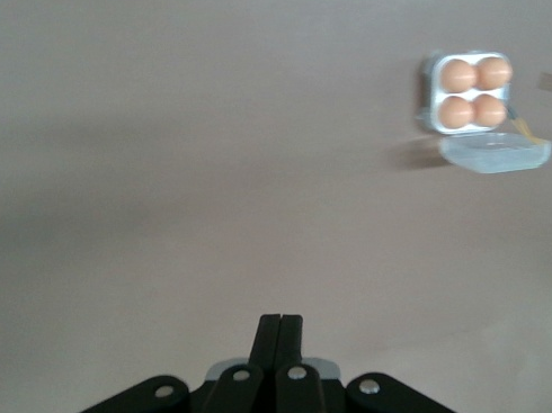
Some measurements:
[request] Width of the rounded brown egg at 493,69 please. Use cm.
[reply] 4.1 centimetres
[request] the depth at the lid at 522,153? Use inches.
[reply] 19.4 inches
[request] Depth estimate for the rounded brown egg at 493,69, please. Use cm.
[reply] 52.9 centimetres
